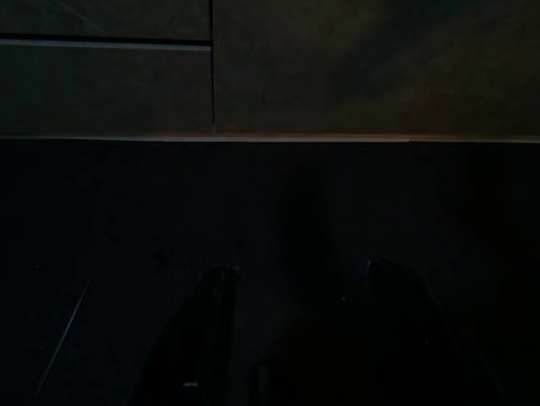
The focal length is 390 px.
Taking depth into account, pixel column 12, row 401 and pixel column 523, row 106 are 89.5 cm apart.
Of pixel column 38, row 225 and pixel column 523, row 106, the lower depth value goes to pixel column 523, row 106.
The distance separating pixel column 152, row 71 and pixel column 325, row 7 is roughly 19.7 cm.
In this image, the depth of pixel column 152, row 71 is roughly 41.1 cm.
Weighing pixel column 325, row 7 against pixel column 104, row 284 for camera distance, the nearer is pixel column 325, row 7.
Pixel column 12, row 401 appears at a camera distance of 61.1 cm.
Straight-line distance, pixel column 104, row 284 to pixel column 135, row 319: 8.0 cm.
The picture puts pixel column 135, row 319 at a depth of 65.6 cm.
